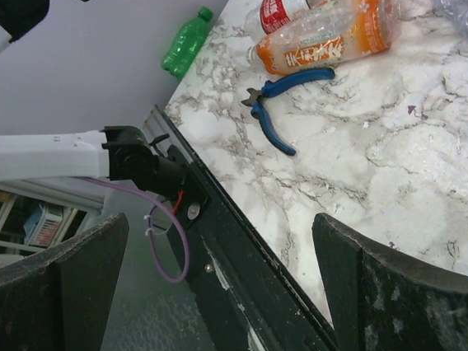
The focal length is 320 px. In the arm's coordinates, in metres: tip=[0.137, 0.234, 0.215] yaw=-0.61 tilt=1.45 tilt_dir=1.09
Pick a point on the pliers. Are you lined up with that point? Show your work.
Pliers: pixel (272, 89)
Where the gripper would land if lowered vertically: (398, 283)
Offset right in the image ~ -0.093 m
Offset up in the image ~ 0.278 m
Image right, in the arm's axes = (cos(yaw), sin(yaw)) = (cos(-0.61), sin(-0.61)) = (0.820, -0.573)
Image up, in the arm's axes = (-sin(yaw), cos(yaw)) = (0.573, 0.820)
Move = offset right * image right + offset up * image up = -0.093 * (0.820, -0.573) + 0.278 * (0.573, 0.820) = (0.083, 0.281) m
Goal = tip + move = (0.137, 0.234) + (0.083, 0.281) = (0.220, 0.515) m
Distance to move = sqrt(0.083**2 + 0.281**2) = 0.293 m
Lined up (within 0.02 m)? 0.293 >= 0.02, so no
